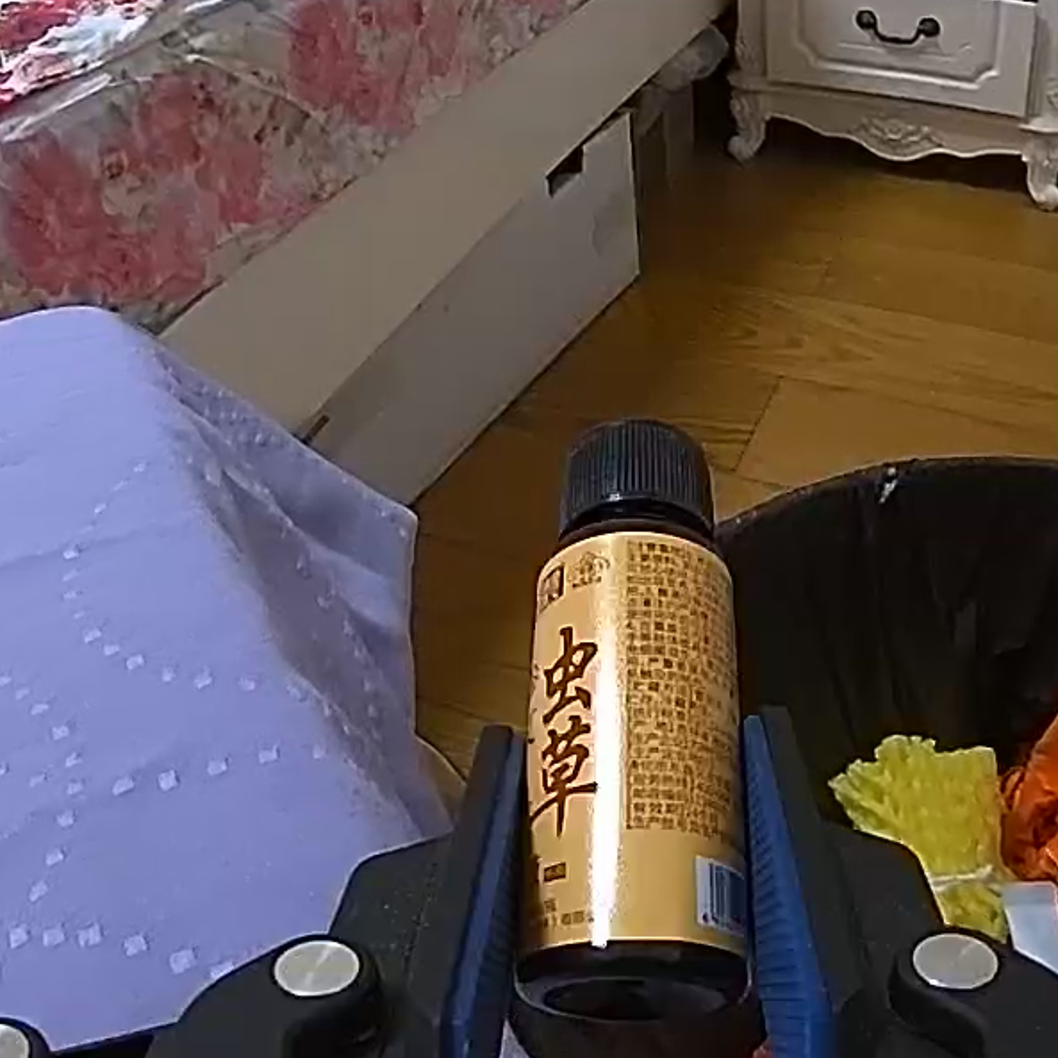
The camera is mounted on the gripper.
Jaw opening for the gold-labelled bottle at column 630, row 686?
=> 2.2 cm.
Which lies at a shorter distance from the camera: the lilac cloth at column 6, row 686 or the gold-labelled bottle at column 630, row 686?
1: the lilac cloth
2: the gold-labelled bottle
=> 2: the gold-labelled bottle
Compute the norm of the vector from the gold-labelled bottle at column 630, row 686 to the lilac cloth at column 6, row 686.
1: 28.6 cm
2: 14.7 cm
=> 2: 14.7 cm
